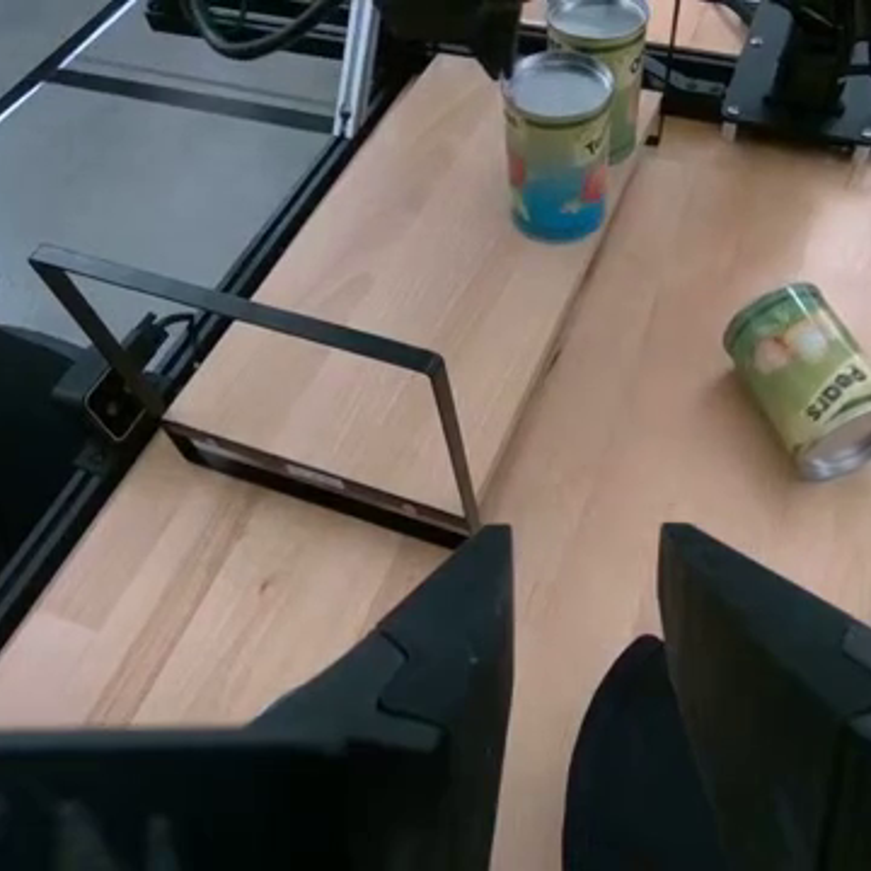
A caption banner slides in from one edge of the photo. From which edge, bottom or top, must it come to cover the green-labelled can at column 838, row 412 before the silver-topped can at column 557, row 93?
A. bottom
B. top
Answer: A
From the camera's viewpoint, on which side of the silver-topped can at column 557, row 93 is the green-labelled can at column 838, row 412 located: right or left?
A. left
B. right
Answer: B
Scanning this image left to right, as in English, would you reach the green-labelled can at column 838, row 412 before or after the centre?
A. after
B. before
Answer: A
